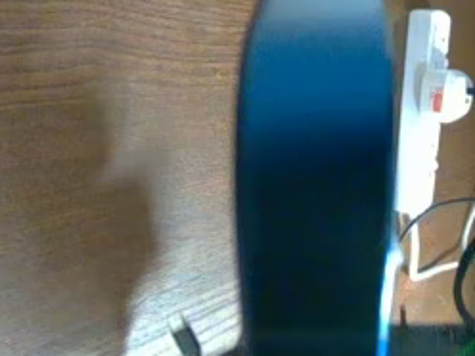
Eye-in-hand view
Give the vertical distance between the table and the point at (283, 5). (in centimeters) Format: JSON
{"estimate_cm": 21.8}
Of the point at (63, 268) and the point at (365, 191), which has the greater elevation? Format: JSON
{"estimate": "point at (365, 191)"}
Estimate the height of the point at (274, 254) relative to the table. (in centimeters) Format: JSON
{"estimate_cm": 22.5}
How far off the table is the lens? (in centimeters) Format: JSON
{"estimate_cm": 25.3}
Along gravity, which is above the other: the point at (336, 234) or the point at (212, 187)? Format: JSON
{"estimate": "point at (336, 234)"}
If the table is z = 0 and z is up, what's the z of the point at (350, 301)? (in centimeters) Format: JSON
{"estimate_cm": 23.0}
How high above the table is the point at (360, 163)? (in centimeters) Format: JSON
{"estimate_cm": 23.1}
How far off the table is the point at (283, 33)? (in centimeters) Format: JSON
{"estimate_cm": 22.1}
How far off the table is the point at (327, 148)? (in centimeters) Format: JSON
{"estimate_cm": 22.8}
